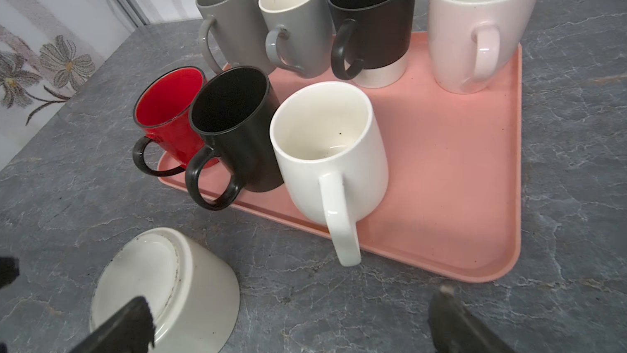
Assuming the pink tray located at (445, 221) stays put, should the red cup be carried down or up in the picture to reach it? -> down
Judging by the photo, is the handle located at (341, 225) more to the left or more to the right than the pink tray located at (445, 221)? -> left
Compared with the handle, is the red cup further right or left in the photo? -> left
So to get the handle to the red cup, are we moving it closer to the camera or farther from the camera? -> farther
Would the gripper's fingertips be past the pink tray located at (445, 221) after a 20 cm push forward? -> Yes
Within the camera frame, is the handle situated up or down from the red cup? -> down
